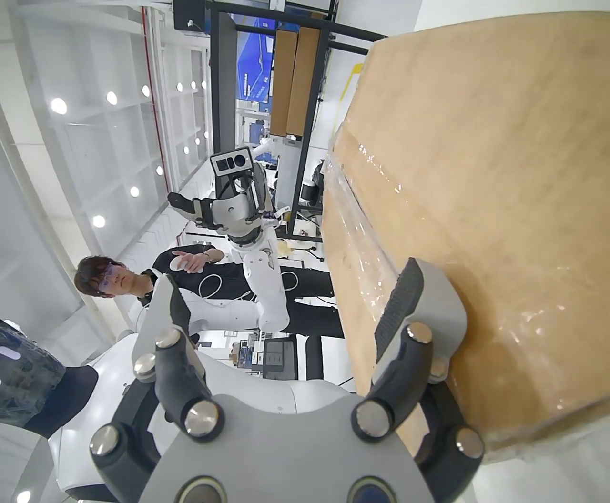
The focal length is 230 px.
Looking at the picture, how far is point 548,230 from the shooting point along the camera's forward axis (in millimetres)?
68

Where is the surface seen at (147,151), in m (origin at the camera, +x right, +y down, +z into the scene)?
(-3.460, -2.311, 5.160)

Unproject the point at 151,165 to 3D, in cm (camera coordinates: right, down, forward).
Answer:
(-346.3, -204.3, 532.6)

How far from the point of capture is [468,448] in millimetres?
60

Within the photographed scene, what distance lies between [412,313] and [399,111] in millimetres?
151

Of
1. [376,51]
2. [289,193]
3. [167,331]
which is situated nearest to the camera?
[167,331]

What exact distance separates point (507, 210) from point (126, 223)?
598.4cm

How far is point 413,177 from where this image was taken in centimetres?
13.7

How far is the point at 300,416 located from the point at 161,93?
20.845ft

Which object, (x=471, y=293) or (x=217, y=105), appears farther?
(x=217, y=105)

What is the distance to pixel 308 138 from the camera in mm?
851

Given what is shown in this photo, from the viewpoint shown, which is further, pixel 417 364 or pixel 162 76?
pixel 162 76

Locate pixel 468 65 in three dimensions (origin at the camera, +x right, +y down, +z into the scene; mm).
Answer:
(86, -94, 106)

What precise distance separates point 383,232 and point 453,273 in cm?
6.7

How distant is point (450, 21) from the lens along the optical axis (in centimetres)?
32.9

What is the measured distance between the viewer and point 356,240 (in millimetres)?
205

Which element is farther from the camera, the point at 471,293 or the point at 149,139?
the point at 149,139

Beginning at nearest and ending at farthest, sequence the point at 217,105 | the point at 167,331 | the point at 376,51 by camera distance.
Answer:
the point at 167,331, the point at 376,51, the point at 217,105

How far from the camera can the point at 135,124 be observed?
470.6 centimetres

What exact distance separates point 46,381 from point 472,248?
0.62 meters

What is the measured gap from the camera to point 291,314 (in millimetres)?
1003

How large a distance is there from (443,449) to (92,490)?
0.50 metres

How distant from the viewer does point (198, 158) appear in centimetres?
628.7
